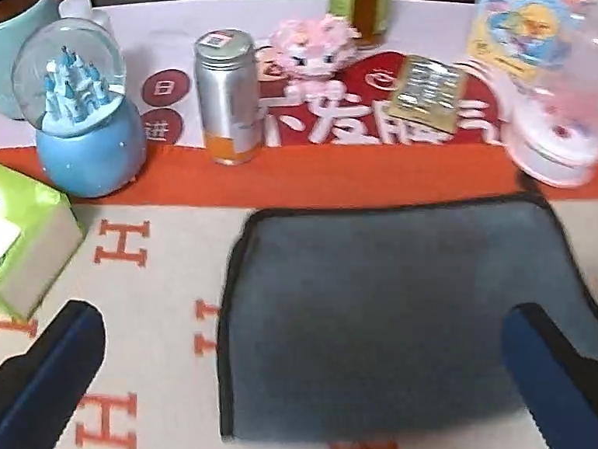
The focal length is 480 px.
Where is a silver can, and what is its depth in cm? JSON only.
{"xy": [227, 96], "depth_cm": 37.9}
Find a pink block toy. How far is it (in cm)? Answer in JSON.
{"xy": [313, 53], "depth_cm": 45.6}
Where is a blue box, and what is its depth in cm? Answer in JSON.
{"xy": [534, 3], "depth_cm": 46.4}
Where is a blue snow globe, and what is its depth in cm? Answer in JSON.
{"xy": [88, 112], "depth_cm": 36.5}
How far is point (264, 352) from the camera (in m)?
0.302
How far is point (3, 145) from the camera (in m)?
0.446
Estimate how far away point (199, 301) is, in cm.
34.3
